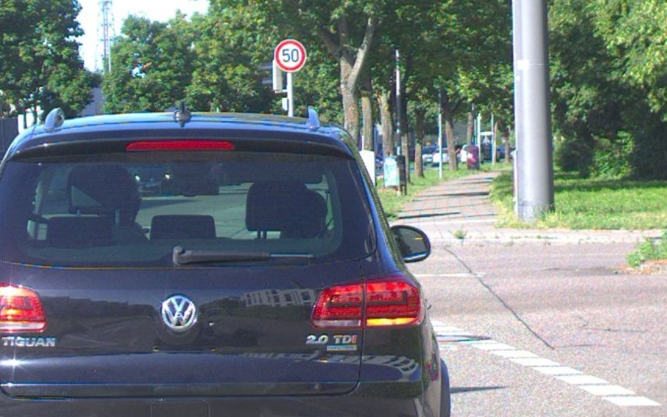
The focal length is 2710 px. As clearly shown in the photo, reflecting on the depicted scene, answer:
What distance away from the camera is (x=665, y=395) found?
54.5 ft

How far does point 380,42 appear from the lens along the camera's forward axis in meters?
60.8

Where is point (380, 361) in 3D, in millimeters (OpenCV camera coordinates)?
(151, 484, 8669)

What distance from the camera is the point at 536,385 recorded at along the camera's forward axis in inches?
679

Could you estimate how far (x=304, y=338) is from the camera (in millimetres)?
8547

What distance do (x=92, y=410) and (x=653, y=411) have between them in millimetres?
7550

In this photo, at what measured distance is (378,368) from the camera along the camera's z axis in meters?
8.52

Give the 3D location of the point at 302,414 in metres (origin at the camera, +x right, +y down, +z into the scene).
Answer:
(-0.10, 0.64, 8.43)

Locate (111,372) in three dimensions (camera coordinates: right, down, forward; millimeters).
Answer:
(-702, 514, 8557)

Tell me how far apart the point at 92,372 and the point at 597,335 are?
1345 centimetres

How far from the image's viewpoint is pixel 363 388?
337 inches

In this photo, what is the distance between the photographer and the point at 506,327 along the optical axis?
74.6 feet

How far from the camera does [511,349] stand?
19.9 m

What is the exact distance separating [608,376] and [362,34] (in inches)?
1717

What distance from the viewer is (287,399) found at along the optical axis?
8.50 metres
